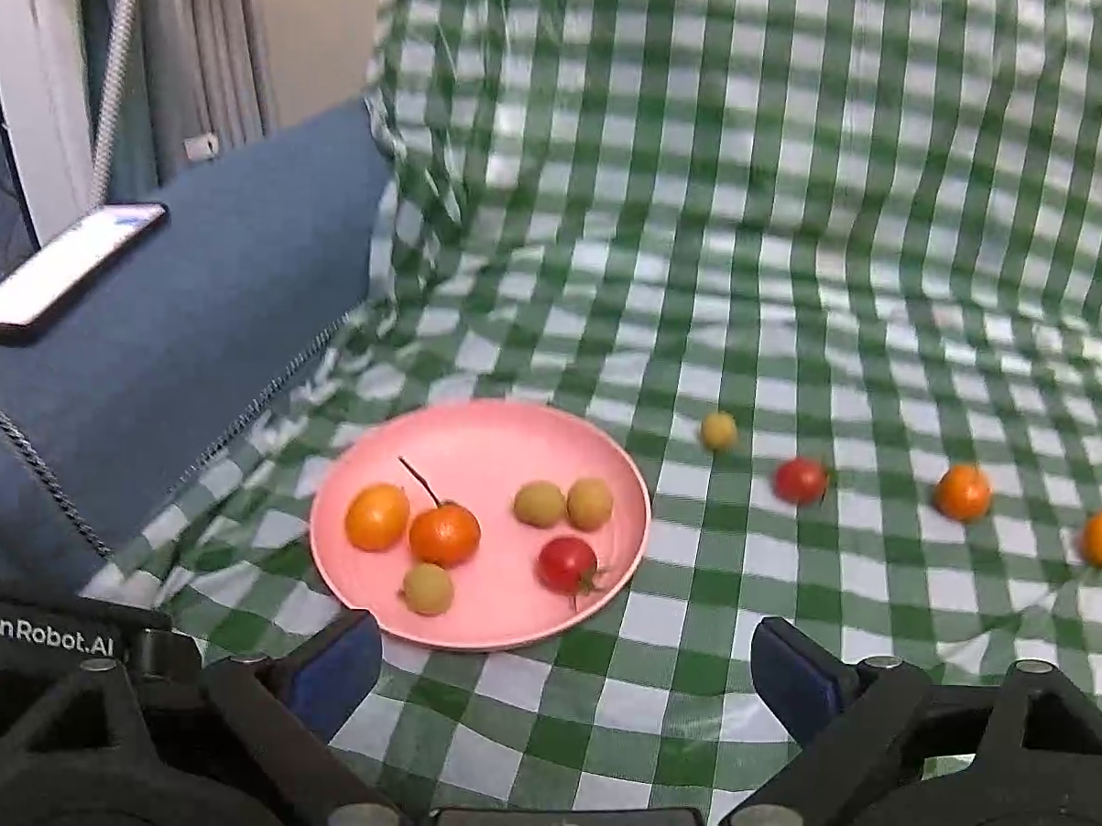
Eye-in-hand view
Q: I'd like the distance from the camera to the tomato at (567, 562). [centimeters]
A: ~37.3 centimeters
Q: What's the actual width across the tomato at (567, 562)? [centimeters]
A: ~3.3 centimeters
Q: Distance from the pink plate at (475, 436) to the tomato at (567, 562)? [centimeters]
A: ~13.8 centimeters
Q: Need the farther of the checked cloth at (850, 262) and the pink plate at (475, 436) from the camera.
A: the checked cloth
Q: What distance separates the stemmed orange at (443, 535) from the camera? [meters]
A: ~0.373 meters
